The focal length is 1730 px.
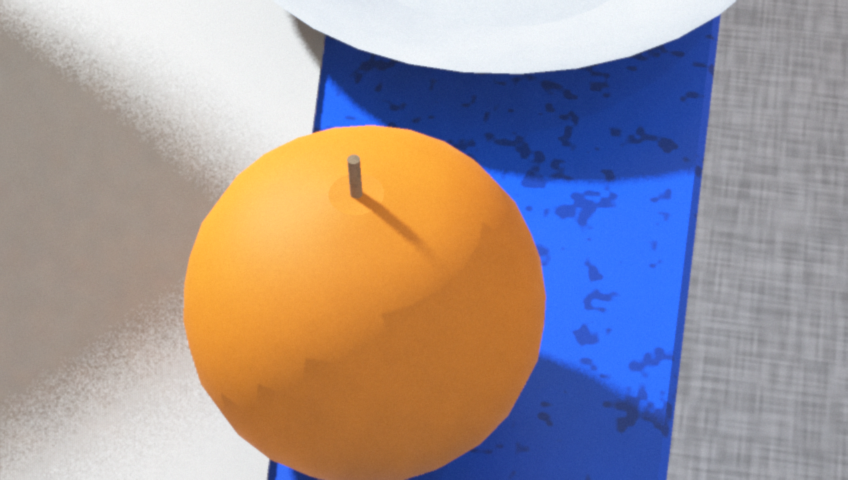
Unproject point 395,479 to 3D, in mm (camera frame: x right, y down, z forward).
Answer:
(-6, 49, 358)

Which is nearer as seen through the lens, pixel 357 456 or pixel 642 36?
pixel 357 456

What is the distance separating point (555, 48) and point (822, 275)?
1.104 meters

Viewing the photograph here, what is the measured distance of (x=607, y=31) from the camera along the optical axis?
455 millimetres

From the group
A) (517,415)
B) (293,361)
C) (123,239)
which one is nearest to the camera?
(293,361)

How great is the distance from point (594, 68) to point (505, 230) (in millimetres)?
128

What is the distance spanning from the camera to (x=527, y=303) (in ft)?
1.153

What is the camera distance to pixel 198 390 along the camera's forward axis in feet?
1.313

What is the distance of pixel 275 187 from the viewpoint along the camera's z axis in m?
0.349

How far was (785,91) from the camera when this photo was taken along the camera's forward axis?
1648 mm

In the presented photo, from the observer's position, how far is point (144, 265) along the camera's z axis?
0.425 meters

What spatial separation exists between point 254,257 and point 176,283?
0.277ft

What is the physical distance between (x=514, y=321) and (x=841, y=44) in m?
1.410

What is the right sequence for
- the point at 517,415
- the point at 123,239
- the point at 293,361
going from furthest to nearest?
the point at 123,239
the point at 517,415
the point at 293,361

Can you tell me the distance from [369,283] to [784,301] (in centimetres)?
119.8

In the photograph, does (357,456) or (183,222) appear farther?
(183,222)

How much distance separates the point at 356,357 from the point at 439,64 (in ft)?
0.406

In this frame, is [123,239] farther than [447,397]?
Yes

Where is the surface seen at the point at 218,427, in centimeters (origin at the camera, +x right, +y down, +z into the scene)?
(-4.7, 4.3, 39.4)

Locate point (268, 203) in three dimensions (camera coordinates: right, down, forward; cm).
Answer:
(-3.1, -0.7, 34.6)

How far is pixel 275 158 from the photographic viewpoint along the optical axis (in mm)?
358

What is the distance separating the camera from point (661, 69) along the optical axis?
46.7 centimetres

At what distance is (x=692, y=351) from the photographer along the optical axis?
1.456m
